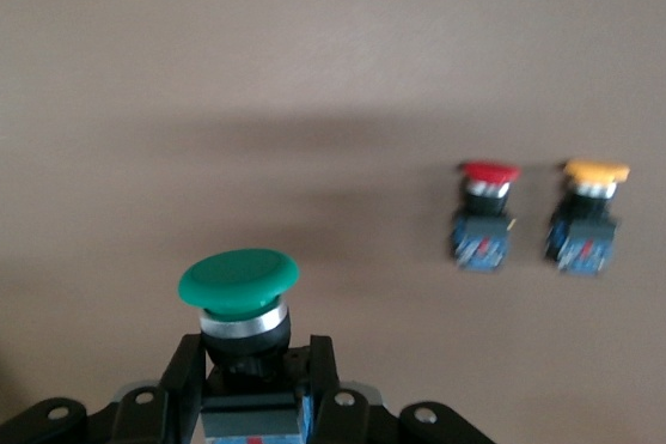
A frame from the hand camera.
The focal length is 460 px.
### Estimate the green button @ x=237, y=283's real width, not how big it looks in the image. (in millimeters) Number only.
38

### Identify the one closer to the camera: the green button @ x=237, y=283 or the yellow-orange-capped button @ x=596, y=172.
green button

